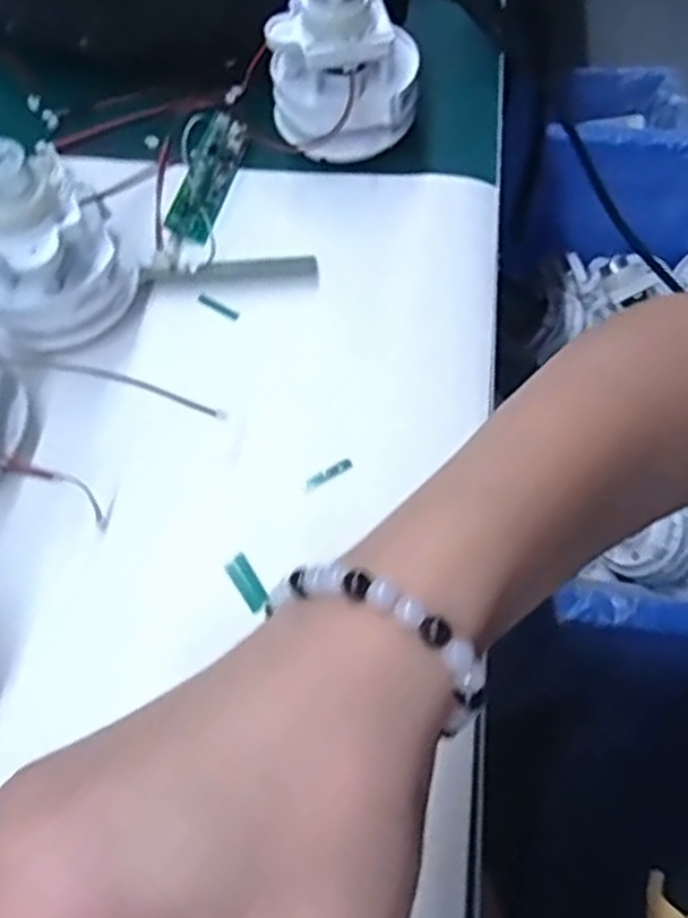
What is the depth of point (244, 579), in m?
0.297
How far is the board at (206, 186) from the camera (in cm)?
40.0
